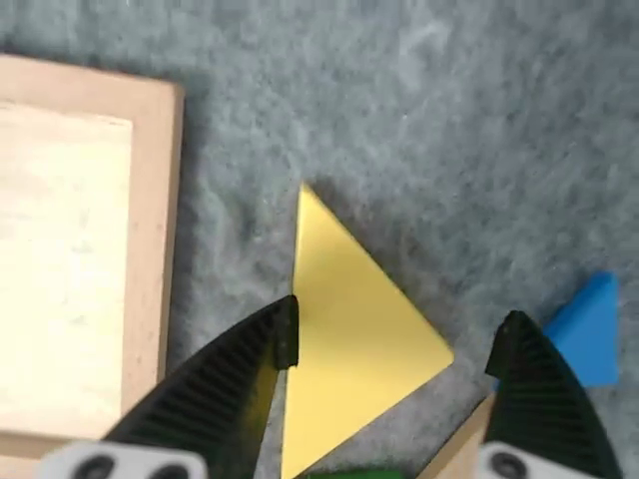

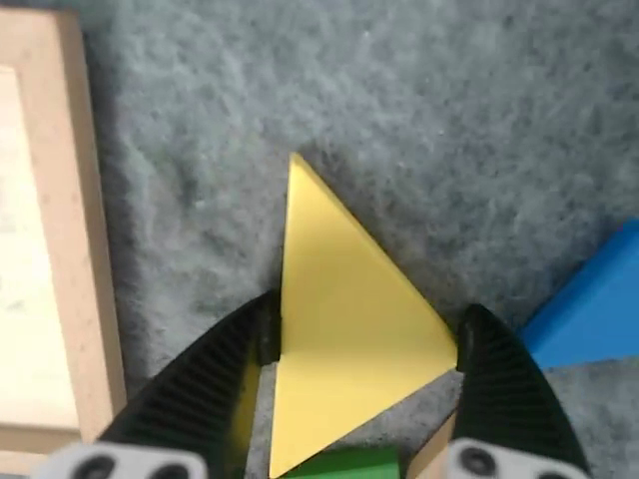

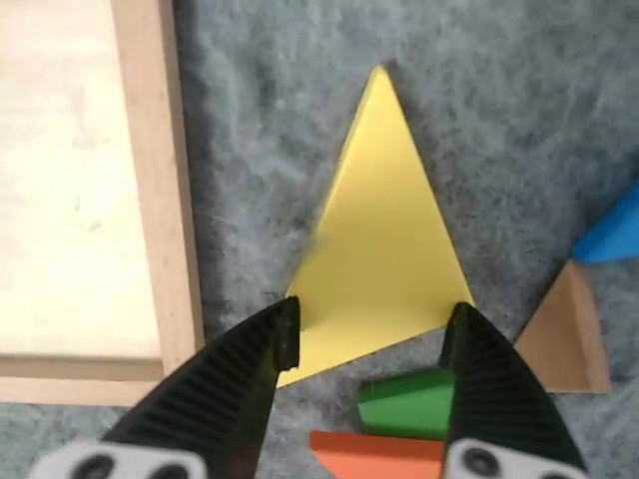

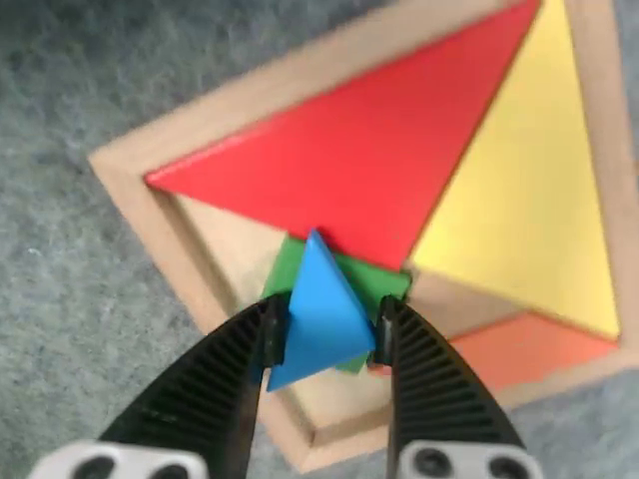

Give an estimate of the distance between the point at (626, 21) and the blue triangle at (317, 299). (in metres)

about 0.103m

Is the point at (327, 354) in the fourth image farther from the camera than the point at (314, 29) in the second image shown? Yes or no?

yes

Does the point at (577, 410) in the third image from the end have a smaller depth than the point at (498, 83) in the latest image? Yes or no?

no

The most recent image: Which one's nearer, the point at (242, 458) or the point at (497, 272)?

the point at (242, 458)

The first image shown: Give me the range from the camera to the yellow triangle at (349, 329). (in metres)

about 0.126m

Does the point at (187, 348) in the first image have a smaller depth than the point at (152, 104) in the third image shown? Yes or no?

no

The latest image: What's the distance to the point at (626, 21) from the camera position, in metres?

about 0.110m

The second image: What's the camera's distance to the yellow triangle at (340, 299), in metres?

about 0.110m

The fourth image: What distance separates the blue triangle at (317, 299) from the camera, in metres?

about 0.115m

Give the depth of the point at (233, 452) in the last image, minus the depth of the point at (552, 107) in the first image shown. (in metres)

-0.038m

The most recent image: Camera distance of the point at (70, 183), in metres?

about 0.121m

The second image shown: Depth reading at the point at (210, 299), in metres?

about 0.118m

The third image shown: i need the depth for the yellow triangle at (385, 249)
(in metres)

about 0.112m

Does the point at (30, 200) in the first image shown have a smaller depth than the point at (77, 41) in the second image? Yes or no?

no

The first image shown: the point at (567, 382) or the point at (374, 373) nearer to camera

the point at (567, 382)

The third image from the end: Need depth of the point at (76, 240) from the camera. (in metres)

about 0.100m

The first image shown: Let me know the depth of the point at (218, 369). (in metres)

about 0.094m

